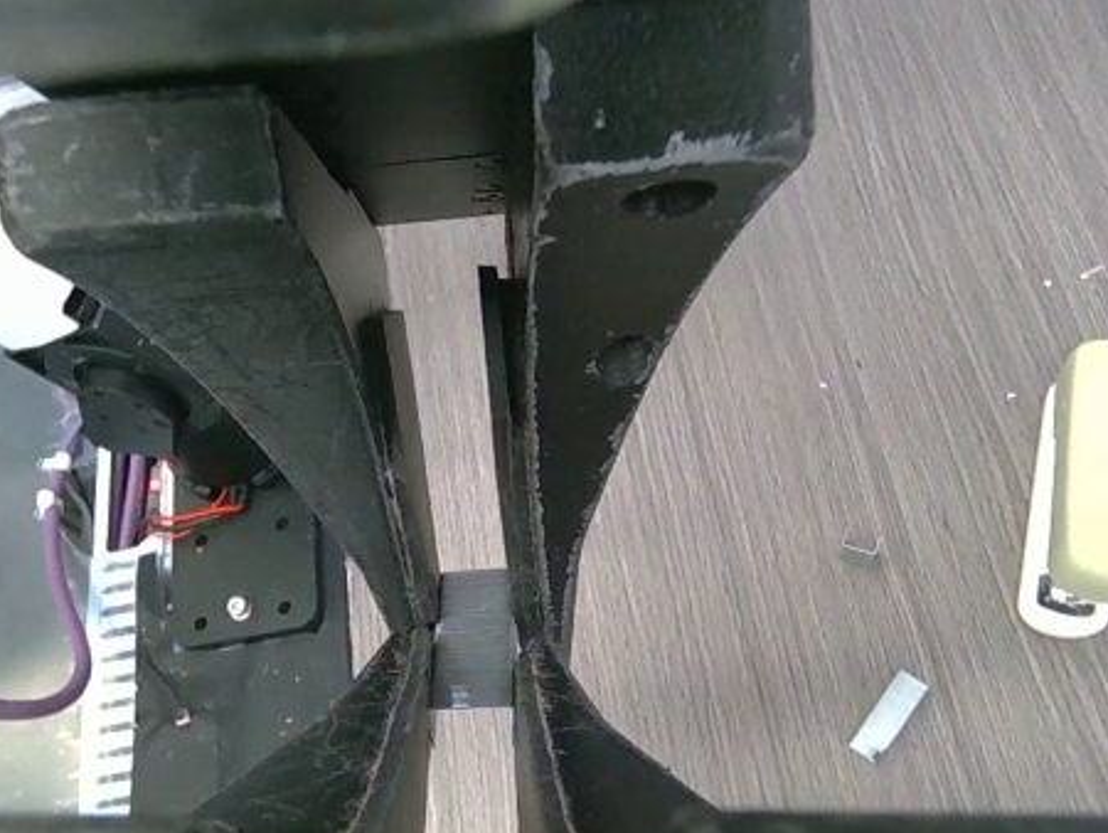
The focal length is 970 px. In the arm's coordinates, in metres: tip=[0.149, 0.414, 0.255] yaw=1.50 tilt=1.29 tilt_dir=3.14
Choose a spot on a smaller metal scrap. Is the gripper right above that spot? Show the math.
Smaller metal scrap: at (887, 718)
Going straight down, the gripper lands at: (470, 660)
Error right in the picture ≈ 0.101 m
Error up in the picture ≈ 0.039 m, ignoring height (the point only appears below the landing spot because of the viewpoint)
Picture right, in the arm's axes = (cos(yaw), sin(yaw)) = (cos(1.50), sin(1.50)) = (0.071, 0.997)
Picture up, in the arm's axes = (-sin(yaw), cos(yaw)) = (-0.997, 0.071)
Move = error right × picture right + error up × picture up = 0.101 × (0.071, 0.997) + 0.039 × (-0.997, 0.071) = (-0.032, 0.103) m
New position = tip + move = (0.149, 0.414) + (-0.032, 0.103) = (0.117, 0.517) m
Distance to move = √((-0.032)² + 0.103²) = 0.108 m
Lined up (within 0.02 m)? 0.108 ≥ 0.02, so no
